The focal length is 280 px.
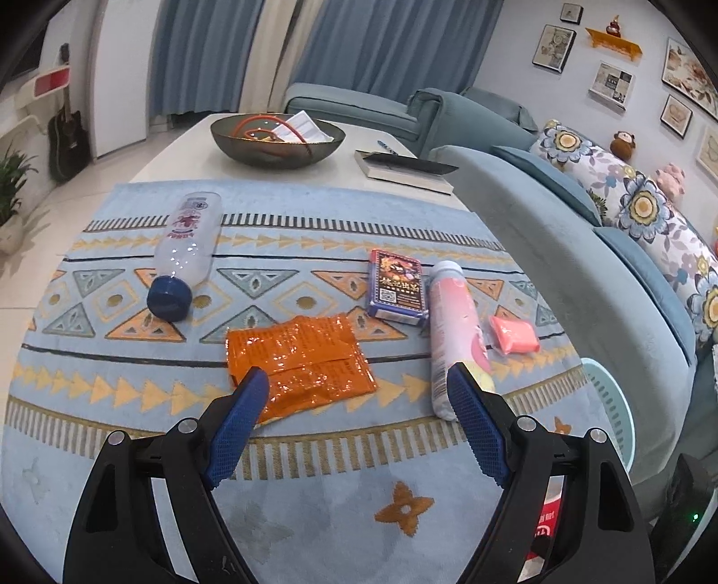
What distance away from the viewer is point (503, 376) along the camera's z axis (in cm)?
25.5

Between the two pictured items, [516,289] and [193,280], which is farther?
[516,289]

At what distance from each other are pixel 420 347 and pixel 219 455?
216 millimetres

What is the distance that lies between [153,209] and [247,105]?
2.05m

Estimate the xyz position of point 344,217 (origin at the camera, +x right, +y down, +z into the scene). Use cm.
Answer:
(-2.1, -11.3, 38.4)

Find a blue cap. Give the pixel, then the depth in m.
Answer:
(170, 298), 0.180 m

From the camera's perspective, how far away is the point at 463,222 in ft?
1.61

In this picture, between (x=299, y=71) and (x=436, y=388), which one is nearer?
(x=436, y=388)

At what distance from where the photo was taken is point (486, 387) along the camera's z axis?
179 millimetres

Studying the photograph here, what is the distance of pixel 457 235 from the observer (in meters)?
0.44

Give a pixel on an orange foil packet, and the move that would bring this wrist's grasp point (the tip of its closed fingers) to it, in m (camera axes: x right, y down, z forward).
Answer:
(300, 360), offset (-0.043, 0.012, 0.069)

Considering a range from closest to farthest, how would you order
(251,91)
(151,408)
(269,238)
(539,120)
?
(151,408) < (269,238) < (539,120) < (251,91)

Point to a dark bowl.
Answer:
(278, 139)

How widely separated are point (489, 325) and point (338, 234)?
0.22m

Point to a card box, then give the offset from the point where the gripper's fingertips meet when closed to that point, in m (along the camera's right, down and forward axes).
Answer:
[397, 287], offset (0.039, -0.045, 0.148)

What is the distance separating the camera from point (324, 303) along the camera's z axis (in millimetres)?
264

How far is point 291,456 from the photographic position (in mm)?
160

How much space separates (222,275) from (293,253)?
0.08 m

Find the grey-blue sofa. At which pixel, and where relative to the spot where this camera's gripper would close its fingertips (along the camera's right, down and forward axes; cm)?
(561, 252), offset (58.9, -16.6, 51.1)

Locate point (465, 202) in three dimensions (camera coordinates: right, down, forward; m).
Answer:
(0.437, -0.387, 1.032)

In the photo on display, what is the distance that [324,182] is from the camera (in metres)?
0.46

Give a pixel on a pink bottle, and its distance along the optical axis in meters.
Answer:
(453,333), 0.217 meters

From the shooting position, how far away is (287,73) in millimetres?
1592
